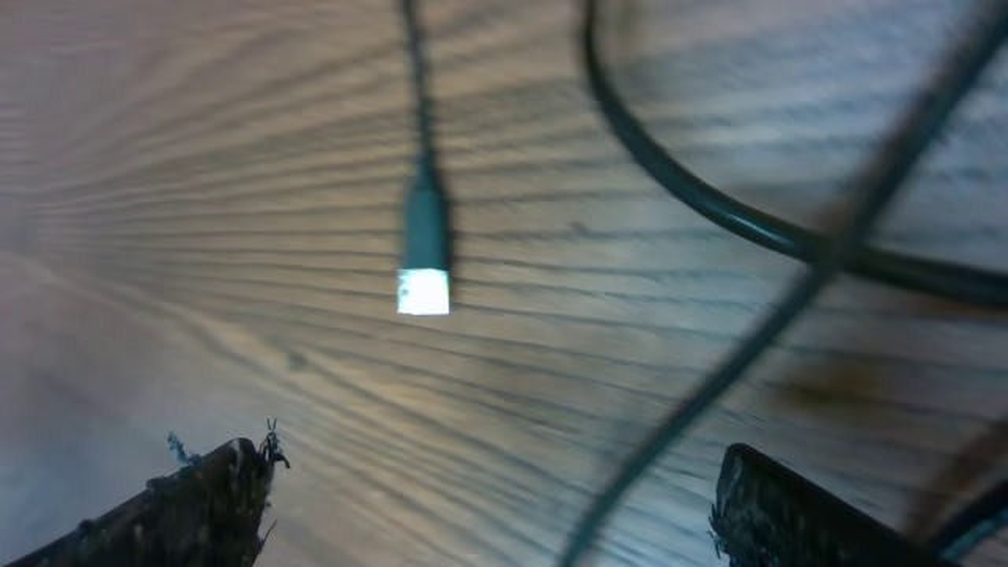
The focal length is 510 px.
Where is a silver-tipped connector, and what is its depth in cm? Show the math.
Pixel: (421, 282)
Endpoints: (399, 292), (448, 292)
Size in pixels = 448 - 399 = 49 px
Actual size ≈ 1.5 cm
Distance = focal length · actual size / size in pixels = 510 · 1.5 / 49 = 15.6 cm
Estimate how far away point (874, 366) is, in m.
0.105
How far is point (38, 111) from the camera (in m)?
0.310
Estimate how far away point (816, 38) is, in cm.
10.8
